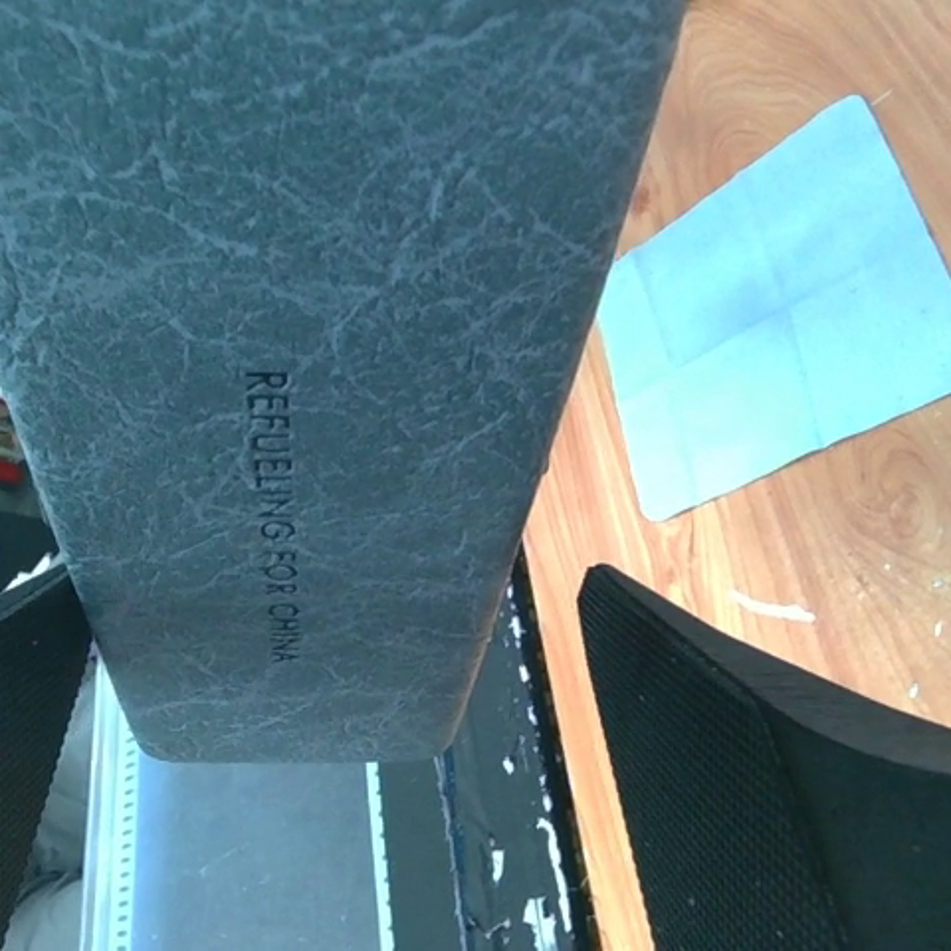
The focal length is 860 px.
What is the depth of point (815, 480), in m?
0.309
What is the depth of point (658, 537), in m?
0.359
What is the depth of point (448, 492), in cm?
10.0
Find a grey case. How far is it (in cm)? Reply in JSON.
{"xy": [280, 197], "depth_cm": 7.1}
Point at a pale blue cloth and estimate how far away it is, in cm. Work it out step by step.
Pixel: (781, 312)
Endpoints: (612, 380), (928, 232)
Size in pixels = √((928 - 612)² + (380 - 232)²) = 349 px
Physical size ≈ 13.6 cm
Distance = focal length · physical size / size in pixels = 860 · 13.6 / 349 = 33.5 cm
